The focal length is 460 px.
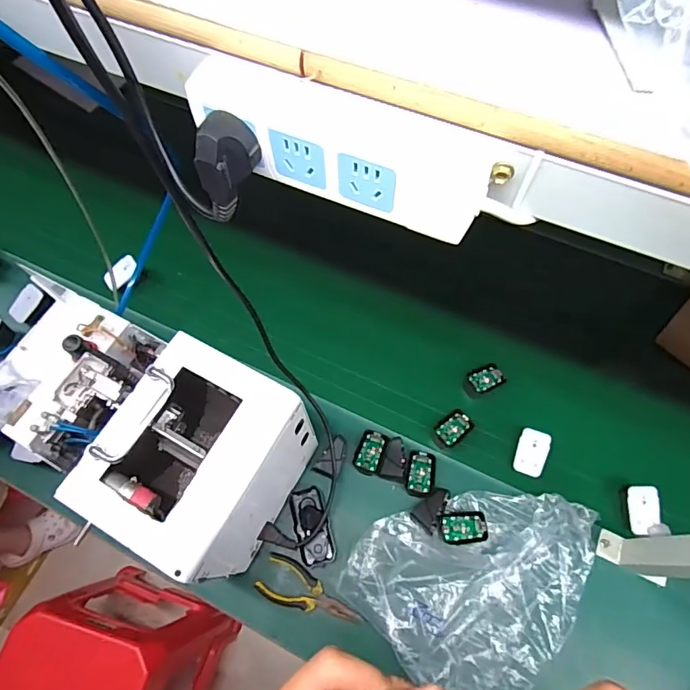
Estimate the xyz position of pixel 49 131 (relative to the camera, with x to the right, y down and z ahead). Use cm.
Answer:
(-40.9, -29.6, 64.1)

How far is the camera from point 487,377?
30.46 inches

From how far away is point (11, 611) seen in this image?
127.5 cm

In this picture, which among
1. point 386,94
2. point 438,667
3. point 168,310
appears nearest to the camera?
point 386,94

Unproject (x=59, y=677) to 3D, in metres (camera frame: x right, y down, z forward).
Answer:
(-0.516, 0.602, 0.838)

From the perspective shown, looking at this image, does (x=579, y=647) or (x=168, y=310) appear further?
(x=168, y=310)

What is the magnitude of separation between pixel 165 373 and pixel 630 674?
719mm

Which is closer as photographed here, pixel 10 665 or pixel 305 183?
pixel 305 183

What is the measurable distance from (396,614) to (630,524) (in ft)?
1.201

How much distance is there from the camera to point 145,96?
11.53 inches

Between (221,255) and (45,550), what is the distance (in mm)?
1114

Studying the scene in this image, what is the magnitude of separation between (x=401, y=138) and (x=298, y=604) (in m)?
0.639

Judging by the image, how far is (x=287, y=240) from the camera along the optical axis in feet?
2.506

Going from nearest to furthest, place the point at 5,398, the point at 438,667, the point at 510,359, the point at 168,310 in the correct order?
the point at 438,667, the point at 5,398, the point at 510,359, the point at 168,310

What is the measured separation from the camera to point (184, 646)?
0.901 m

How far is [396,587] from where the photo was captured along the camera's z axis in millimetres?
650

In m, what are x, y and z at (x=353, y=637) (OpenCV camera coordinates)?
(0.013, 0.434, 0.686)

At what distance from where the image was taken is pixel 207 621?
0.966 meters

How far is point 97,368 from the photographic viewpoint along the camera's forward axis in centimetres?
60.6

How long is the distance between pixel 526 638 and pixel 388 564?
0.669 feet

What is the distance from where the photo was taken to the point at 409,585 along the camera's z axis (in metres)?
0.652

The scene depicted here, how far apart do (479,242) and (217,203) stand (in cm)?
59.5
